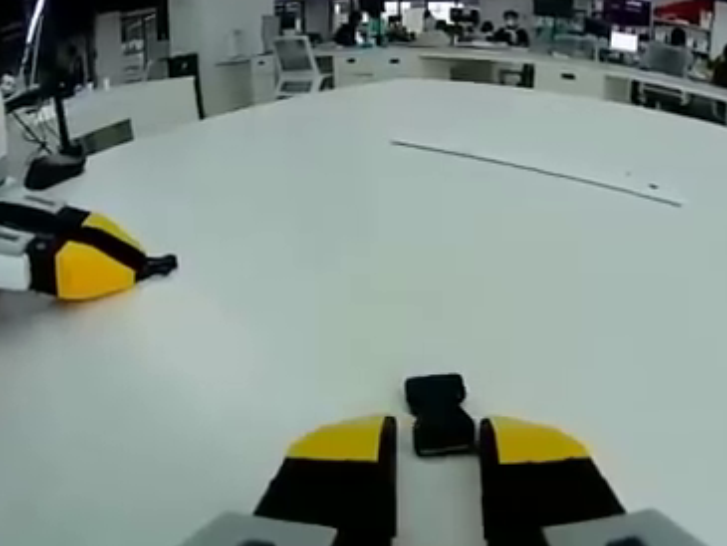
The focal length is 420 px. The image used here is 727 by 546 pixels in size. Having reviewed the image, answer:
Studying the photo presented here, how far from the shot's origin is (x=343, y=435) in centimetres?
10.6

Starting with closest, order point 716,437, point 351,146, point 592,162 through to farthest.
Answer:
point 716,437 < point 592,162 < point 351,146

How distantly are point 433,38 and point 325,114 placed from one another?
3.20 metres

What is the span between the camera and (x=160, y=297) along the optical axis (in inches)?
8.89

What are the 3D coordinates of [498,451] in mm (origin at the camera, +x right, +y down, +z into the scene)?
(31, 44, 93)

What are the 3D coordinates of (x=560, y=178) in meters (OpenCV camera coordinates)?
(0.193, -0.093, 0.379)

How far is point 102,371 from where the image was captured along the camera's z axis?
17.1cm

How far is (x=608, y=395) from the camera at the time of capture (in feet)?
0.46

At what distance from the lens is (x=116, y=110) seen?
178.2cm

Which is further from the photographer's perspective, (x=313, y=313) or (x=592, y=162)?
(x=592, y=162)

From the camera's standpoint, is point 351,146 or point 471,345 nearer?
point 471,345

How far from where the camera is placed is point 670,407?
0.13 metres

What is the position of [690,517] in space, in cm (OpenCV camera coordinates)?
(9.7, 8.1, 8.8)

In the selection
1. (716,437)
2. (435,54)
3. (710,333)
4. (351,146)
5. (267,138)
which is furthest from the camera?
(435,54)

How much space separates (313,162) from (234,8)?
4853mm

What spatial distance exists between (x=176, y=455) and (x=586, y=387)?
0.16 metres

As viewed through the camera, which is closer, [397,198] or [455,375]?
[455,375]

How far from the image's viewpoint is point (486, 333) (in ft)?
0.60

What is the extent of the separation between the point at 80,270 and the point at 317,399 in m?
0.16

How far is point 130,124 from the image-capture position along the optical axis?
185.2 cm

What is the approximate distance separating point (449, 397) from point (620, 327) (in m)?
0.10

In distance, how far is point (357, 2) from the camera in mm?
5324

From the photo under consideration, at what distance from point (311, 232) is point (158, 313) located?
0.12m
